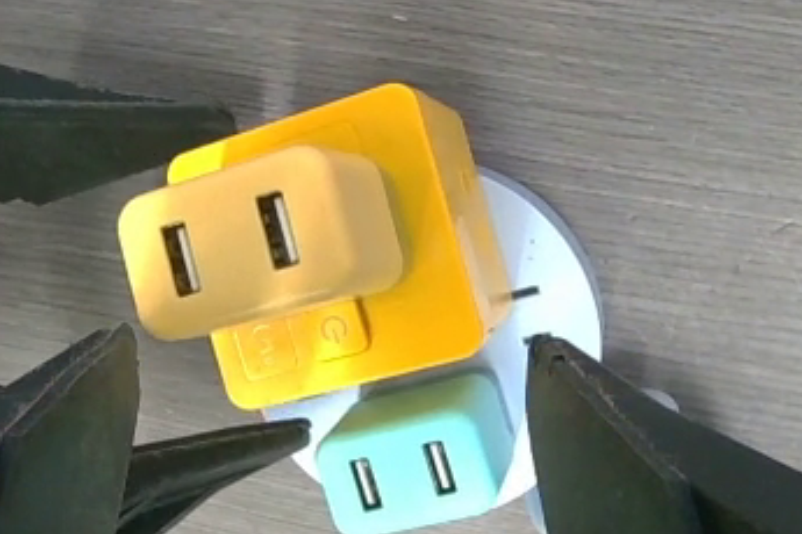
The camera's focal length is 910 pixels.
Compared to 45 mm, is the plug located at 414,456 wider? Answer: No
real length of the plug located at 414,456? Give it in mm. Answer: Approximately 45 mm
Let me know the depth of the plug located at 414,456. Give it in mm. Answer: Approximately 207 mm
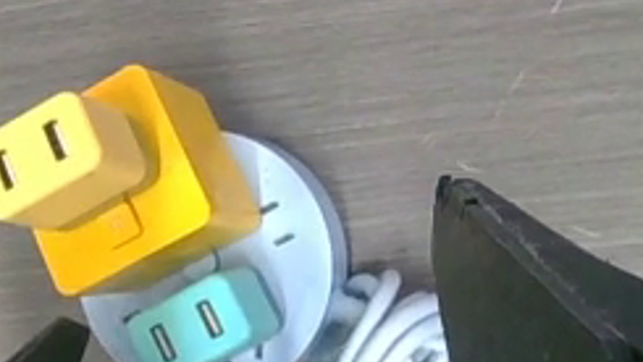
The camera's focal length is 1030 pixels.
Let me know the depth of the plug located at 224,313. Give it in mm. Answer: Approximately 332 mm
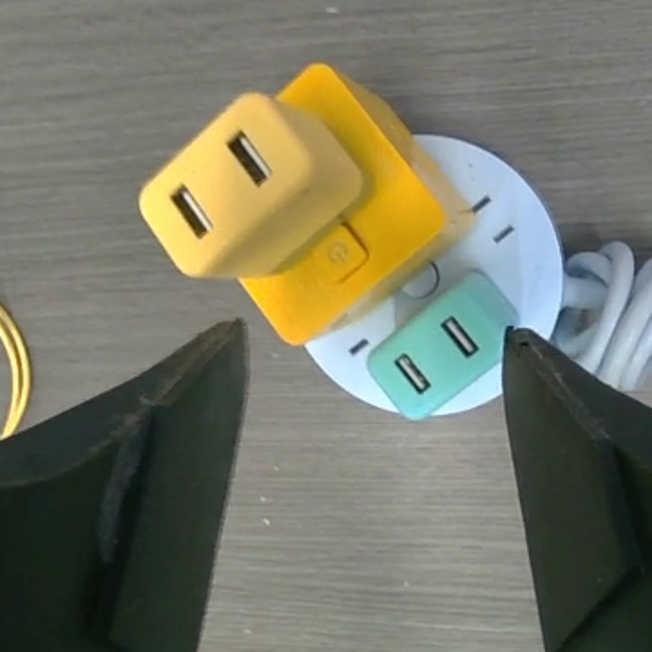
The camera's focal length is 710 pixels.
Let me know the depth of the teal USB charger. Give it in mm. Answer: Approximately 203 mm
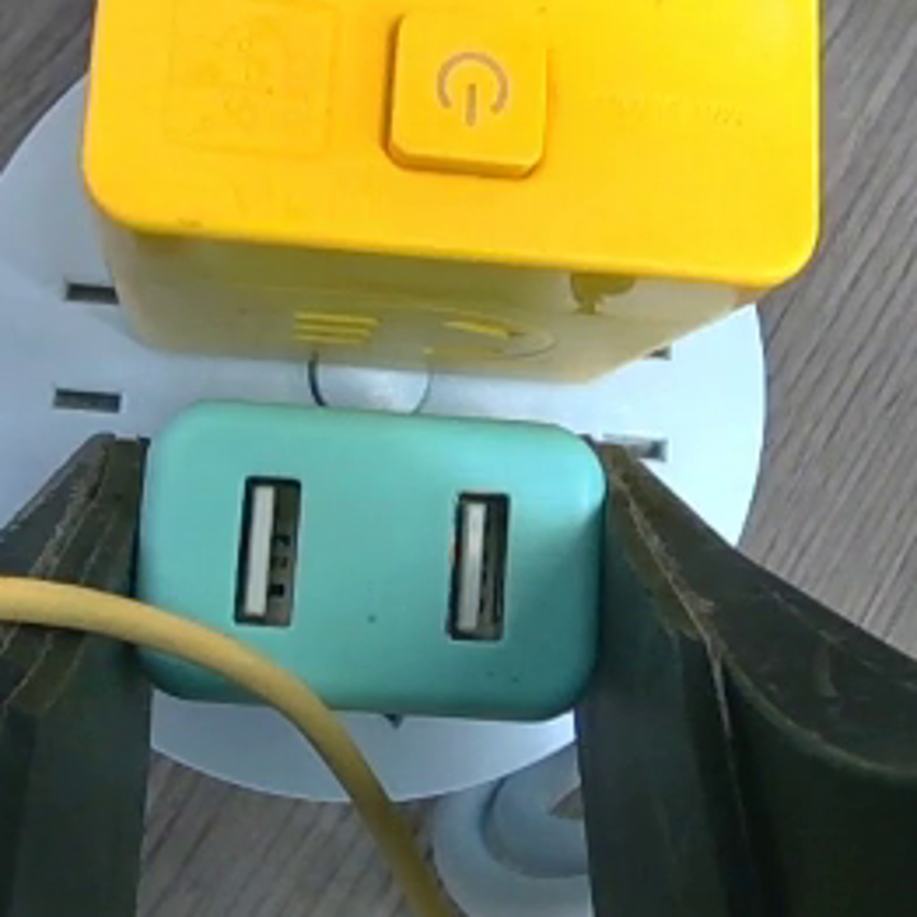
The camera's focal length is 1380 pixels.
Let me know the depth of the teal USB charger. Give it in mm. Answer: Approximately 116 mm
